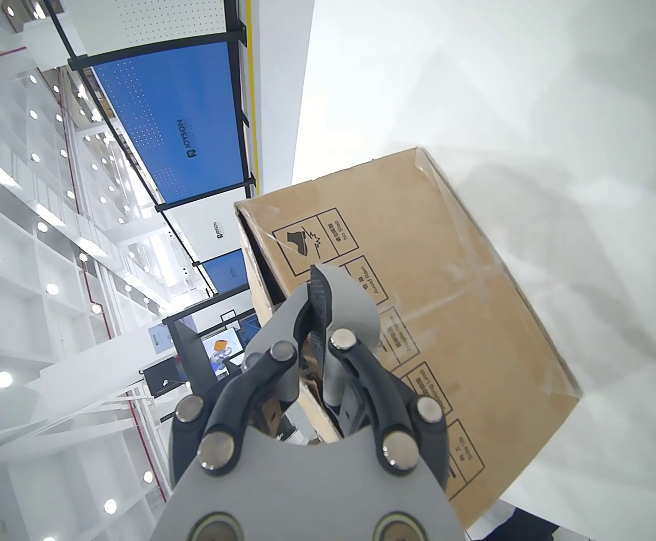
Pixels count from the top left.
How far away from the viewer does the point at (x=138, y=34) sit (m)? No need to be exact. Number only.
1.38
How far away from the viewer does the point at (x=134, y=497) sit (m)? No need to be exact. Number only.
3.82
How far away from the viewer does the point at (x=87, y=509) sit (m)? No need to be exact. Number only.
3.03
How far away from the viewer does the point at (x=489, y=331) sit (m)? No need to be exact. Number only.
0.18
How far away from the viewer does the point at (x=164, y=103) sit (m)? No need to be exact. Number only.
1.81
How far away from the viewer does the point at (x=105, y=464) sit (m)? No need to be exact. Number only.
3.68
